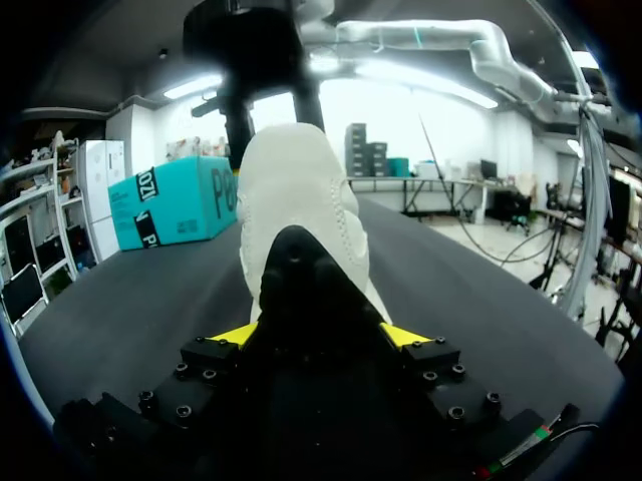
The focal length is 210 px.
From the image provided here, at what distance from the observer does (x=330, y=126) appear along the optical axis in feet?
8.96

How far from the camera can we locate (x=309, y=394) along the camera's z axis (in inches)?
3.51

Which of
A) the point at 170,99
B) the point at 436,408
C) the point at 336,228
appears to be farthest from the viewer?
the point at 170,99

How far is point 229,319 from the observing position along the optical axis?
0.482 ft

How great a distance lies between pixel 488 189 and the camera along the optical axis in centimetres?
299.9

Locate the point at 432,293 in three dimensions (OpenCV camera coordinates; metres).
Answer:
(0.096, 0.041, 0.161)

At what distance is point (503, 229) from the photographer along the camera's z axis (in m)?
2.67

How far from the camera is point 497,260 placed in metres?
1.73

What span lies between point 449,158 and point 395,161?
1.32 m

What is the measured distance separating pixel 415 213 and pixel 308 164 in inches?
145.30

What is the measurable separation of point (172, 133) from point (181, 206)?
3.60 meters

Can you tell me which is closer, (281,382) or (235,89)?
(281,382)

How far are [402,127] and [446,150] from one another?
3.076 feet

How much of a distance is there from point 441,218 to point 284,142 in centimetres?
384.5

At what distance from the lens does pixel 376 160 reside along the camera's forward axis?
262.3cm

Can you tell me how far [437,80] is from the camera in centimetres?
224.2

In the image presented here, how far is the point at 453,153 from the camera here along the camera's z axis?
2969 mm

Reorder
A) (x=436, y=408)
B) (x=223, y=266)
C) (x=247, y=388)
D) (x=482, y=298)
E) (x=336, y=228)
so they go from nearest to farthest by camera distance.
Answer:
(x=436, y=408) < (x=247, y=388) < (x=336, y=228) < (x=482, y=298) < (x=223, y=266)

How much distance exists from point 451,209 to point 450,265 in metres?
4.01

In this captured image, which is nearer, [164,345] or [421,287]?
[164,345]

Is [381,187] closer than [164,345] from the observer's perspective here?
No

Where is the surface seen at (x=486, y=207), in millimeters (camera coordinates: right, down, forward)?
(3205, -737, 3172)

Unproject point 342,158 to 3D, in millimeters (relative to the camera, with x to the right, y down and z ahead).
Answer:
(307, -1272, 2910)
